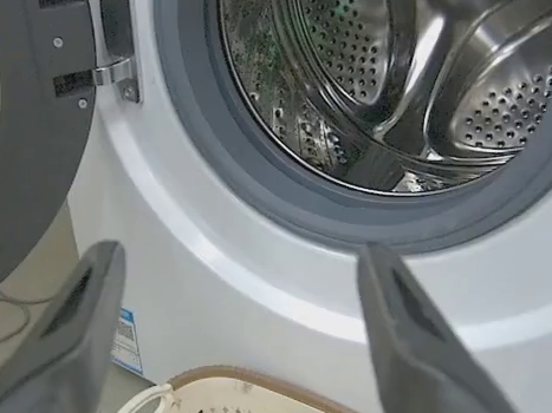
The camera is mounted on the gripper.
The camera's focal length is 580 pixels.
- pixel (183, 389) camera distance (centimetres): 58.0
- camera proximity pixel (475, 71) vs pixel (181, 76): pixel (181, 76)
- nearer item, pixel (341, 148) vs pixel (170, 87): pixel (170, 87)
